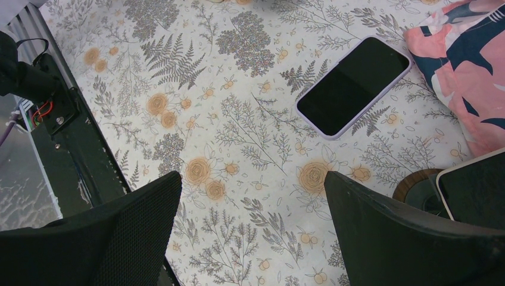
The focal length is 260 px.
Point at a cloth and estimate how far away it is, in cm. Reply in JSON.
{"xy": [457, 41], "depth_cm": 29.6}
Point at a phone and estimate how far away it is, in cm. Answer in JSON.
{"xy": [370, 68], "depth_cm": 34.0}
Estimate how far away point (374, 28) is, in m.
0.366
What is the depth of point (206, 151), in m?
0.391
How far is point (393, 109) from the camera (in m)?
0.331
